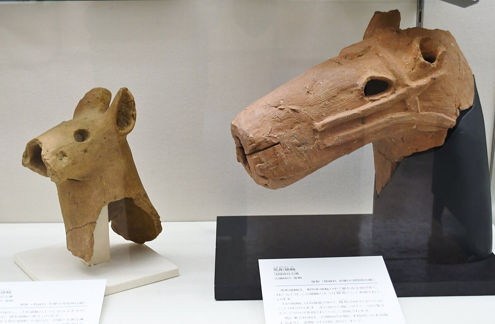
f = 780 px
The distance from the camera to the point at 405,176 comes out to 1167 mm.
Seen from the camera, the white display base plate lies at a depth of 1159 mm.
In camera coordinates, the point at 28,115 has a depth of 1257 mm.
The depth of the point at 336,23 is 1265 mm.
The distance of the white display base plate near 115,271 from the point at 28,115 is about 300 mm.
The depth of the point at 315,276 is 1103 mm.
